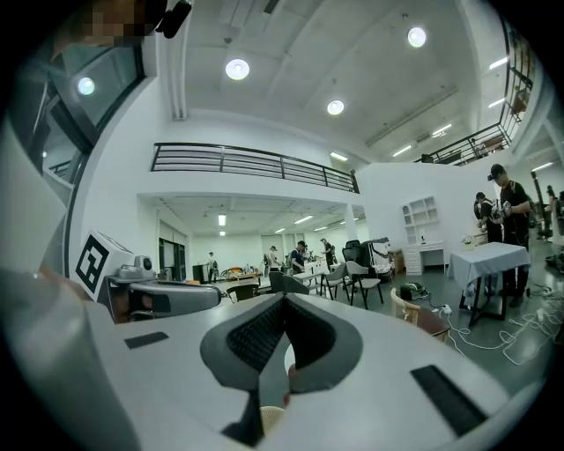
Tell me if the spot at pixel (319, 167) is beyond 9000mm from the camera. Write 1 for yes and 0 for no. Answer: 0
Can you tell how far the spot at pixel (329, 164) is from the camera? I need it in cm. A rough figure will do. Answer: About 470cm.
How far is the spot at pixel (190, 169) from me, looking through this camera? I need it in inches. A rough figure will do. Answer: About 97in.
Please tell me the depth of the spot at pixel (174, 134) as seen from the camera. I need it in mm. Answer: About 2365mm.
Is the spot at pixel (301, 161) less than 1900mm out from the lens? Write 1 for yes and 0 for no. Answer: 0
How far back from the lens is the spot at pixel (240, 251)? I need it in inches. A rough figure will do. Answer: About 247in.
